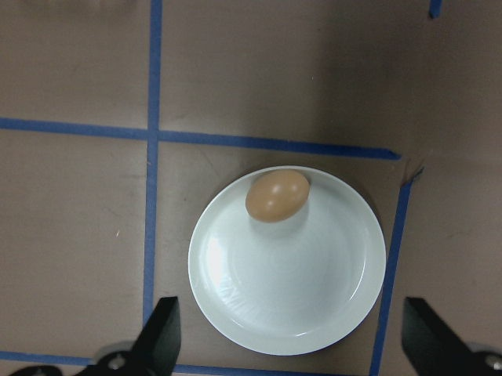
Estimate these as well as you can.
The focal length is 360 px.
the brown egg aperture needed:
5.5 centimetres.
lens-to-brown egg distance:
30.5 centimetres.
